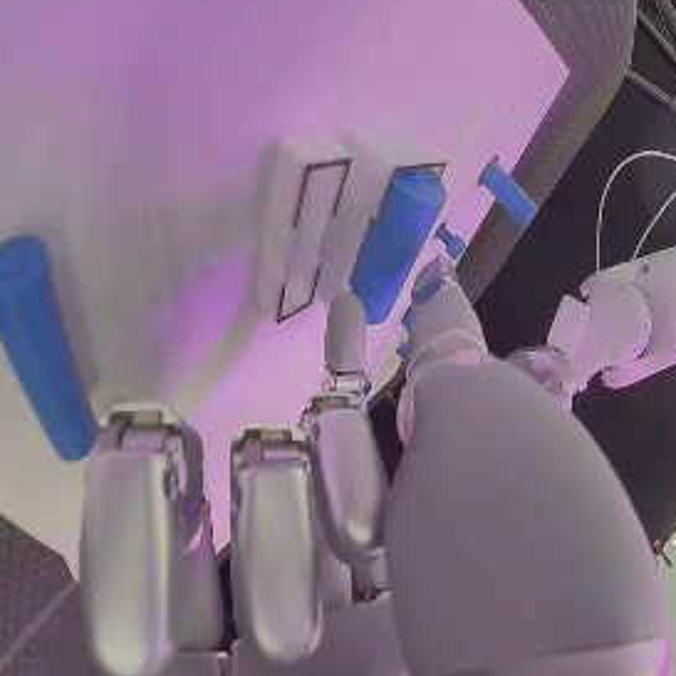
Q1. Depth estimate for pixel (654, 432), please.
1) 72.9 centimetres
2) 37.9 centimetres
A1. 1

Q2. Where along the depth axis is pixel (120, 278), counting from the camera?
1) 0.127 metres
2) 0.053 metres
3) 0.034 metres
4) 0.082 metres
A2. 4

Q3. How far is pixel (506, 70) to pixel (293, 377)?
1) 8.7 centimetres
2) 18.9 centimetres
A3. 2

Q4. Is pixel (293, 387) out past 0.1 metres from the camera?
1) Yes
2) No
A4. 1

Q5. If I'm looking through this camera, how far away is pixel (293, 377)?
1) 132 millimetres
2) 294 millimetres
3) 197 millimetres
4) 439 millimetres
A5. 3

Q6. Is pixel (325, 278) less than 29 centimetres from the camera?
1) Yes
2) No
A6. 1

